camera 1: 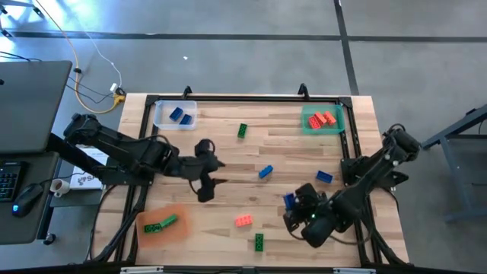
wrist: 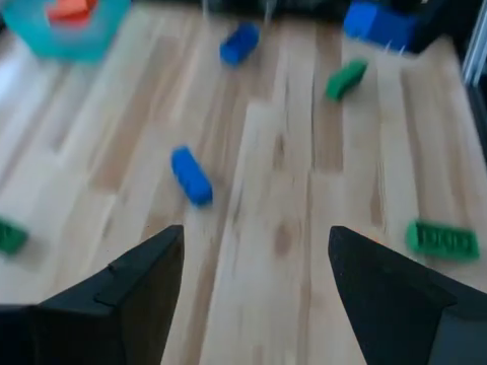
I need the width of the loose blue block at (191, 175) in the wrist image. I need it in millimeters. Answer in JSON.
{"value_mm": 32}
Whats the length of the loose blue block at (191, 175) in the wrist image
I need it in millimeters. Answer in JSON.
{"value_mm": 73}
